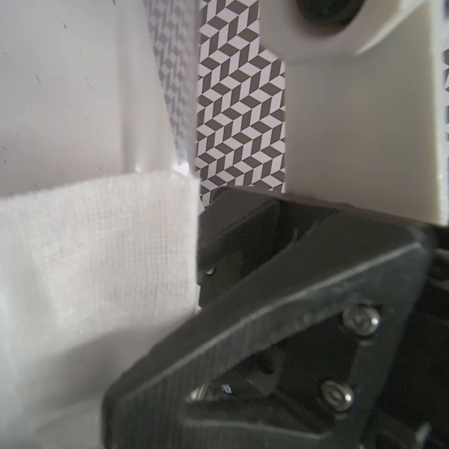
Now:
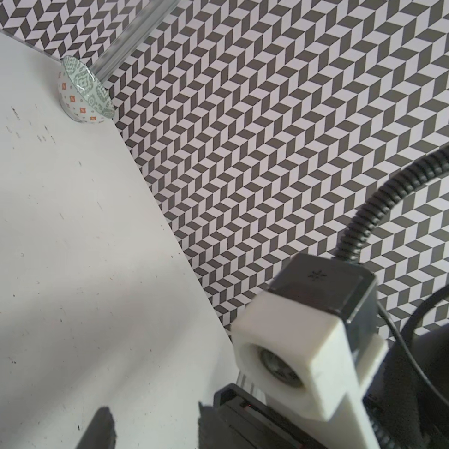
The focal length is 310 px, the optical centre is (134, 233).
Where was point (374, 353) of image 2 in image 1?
moved
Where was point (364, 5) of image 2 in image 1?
out of view
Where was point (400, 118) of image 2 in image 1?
out of view
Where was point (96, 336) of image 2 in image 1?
hidden
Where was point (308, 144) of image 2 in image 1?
hidden
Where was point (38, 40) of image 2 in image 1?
out of view
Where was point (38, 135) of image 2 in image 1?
out of view
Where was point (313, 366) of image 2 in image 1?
moved
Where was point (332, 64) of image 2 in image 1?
out of view
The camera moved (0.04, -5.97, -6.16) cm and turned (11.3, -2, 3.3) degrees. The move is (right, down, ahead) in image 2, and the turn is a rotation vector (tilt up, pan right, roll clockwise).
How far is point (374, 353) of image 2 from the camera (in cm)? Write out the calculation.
Match in image 1: it moved, so can't triangulate
Estimated depth: about 11.6 cm
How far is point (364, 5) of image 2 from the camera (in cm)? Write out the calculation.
Match in image 1: out of view, so can't triangulate
Estimated depth: about 55.0 cm
